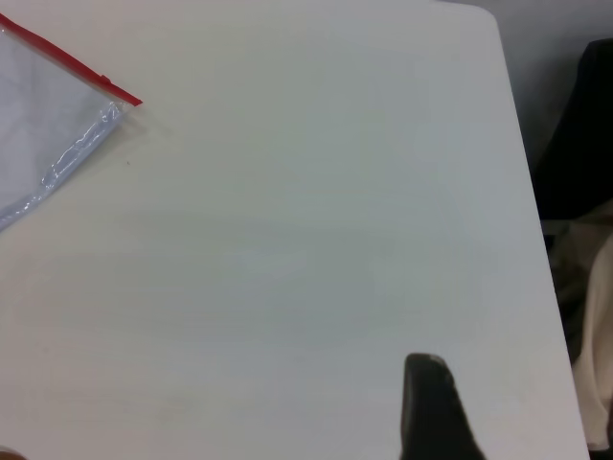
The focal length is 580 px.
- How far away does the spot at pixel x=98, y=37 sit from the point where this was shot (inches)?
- 25.0in
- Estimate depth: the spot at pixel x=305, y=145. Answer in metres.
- 0.593m
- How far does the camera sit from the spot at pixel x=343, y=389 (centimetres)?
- 47.1cm
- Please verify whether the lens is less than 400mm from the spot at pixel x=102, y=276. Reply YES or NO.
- NO
